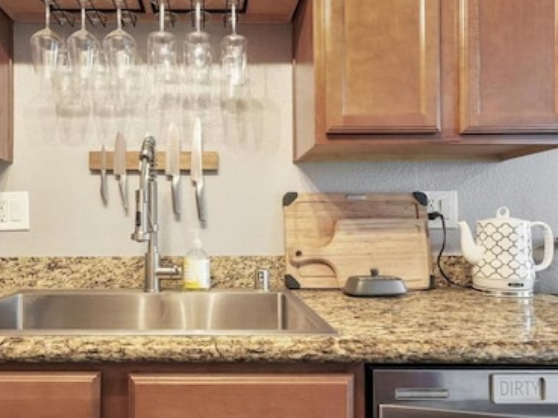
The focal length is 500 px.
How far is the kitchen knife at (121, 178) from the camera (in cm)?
157.2
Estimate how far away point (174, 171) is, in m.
1.533
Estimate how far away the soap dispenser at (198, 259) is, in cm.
152.3
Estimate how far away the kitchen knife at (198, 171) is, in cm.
152.3
